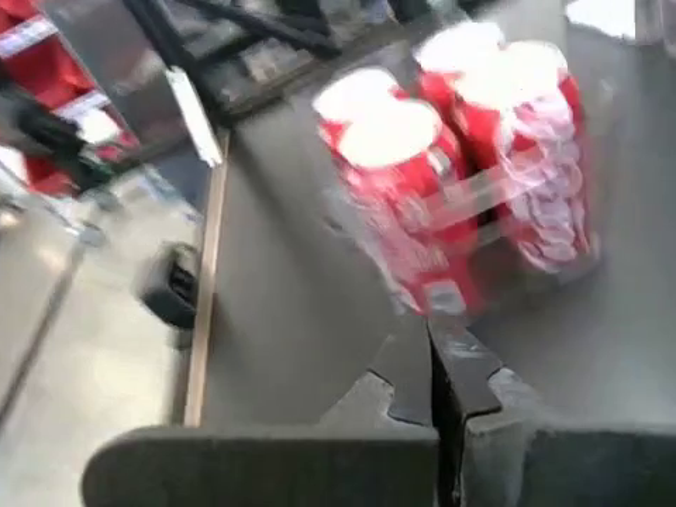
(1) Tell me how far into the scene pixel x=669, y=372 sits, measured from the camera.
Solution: ~22 cm.
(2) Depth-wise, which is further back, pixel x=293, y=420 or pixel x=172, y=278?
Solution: Pixel x=172, y=278.
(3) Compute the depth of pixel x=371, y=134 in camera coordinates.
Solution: ~25 cm.
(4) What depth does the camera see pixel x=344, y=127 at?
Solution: ~27 cm.
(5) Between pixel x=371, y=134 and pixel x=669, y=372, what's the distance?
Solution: ~20 cm.
